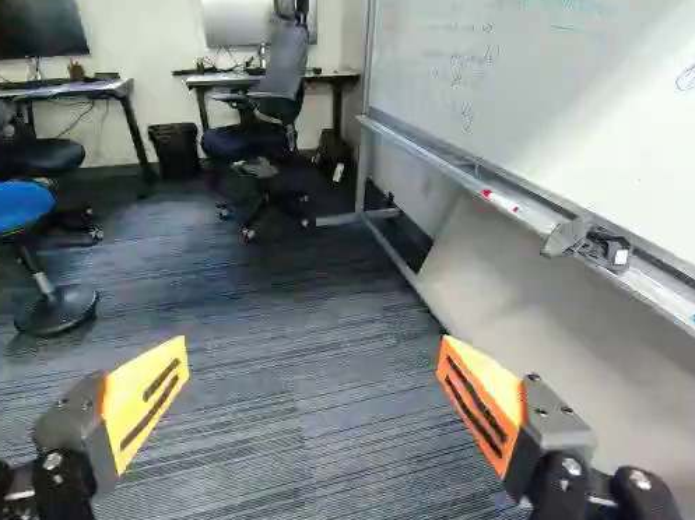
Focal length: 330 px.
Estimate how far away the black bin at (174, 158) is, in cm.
256.3
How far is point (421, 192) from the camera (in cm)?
185.6
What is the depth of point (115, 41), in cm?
239.2
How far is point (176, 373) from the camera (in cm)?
18.0
